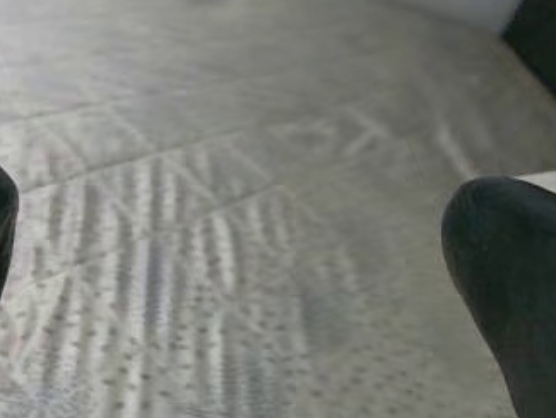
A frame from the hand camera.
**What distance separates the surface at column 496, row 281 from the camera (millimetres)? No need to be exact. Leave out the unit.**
95

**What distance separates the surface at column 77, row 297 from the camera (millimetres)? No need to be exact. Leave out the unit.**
534

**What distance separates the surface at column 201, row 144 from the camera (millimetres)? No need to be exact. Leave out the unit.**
771

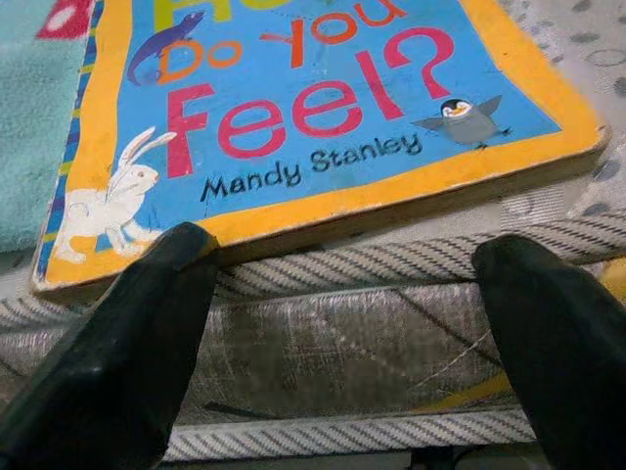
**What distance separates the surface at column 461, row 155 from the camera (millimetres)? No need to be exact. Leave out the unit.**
105

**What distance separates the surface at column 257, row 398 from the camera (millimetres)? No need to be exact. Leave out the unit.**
118

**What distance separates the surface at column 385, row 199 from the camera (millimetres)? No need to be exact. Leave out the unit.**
103

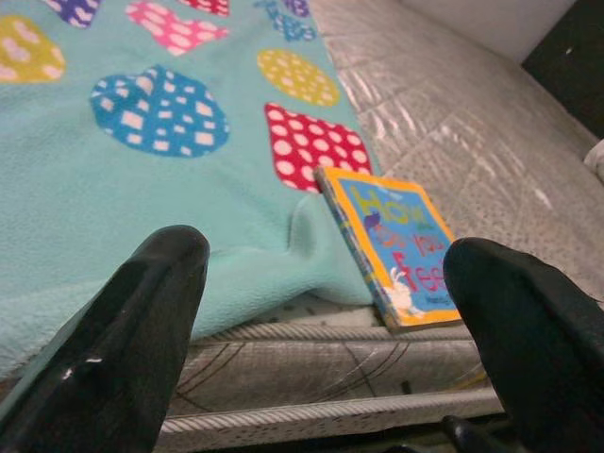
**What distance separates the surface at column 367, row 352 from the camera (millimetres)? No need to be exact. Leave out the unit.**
293

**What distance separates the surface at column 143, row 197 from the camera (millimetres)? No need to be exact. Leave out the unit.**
274

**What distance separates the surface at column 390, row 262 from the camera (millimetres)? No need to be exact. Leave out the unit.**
347

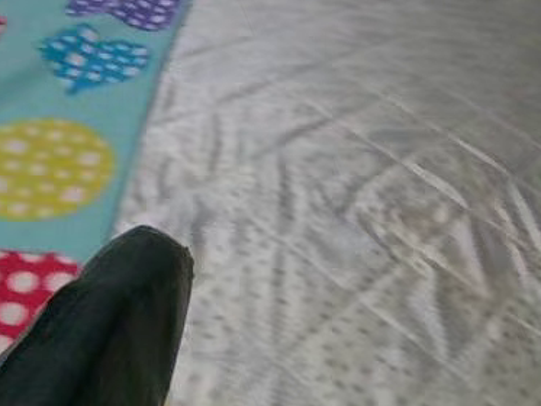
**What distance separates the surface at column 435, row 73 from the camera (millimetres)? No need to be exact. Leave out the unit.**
812

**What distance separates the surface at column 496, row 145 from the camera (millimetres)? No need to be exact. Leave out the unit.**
706

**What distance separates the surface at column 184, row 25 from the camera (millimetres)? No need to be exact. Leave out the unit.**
784

